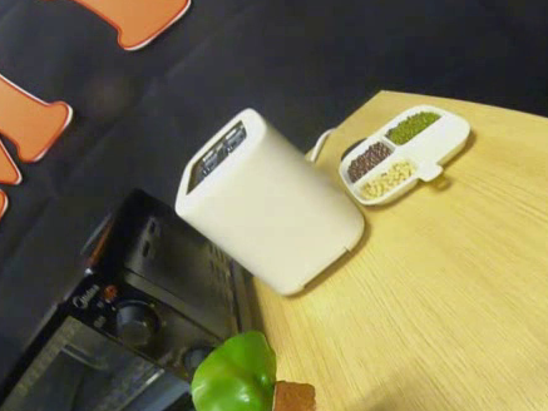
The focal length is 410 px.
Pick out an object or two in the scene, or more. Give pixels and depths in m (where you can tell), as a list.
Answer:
- white box-shaped appliance (270, 204): 0.361 m
- black toaster oven (99, 369)

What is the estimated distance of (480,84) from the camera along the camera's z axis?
0.73 m

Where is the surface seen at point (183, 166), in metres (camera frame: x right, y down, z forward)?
(-0.160, -0.086, 0.731)

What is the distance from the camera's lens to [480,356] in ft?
0.75

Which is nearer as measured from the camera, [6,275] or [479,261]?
[479,261]

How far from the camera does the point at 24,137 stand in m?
0.67

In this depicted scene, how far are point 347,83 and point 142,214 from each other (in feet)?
1.54

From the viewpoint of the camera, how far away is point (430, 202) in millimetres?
364

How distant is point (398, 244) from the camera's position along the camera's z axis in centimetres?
35.5

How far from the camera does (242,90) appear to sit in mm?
696

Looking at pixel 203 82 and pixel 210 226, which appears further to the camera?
pixel 203 82

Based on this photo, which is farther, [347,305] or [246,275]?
[246,275]

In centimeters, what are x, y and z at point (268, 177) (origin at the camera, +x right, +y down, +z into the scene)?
(-0.4, -2.8, 35.4)

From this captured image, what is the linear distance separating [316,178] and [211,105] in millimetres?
393

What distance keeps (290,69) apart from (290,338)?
53.4cm

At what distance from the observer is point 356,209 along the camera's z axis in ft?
1.31

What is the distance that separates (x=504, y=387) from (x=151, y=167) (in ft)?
2.20

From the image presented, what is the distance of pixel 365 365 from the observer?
0.29 metres
